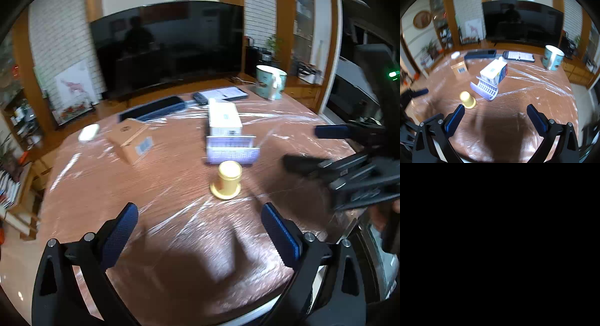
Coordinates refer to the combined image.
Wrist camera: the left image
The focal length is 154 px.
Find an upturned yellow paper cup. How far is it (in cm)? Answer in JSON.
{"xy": [226, 180], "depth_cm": 16.6}
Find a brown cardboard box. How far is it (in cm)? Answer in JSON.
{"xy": [132, 141], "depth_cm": 21.5}
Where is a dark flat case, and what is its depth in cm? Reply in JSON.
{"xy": [152, 109], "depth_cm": 32.0}
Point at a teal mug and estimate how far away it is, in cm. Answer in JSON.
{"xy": [270, 83], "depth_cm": 33.1}
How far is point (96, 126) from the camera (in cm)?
30.5
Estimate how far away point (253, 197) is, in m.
0.189
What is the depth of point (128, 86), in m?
1.010
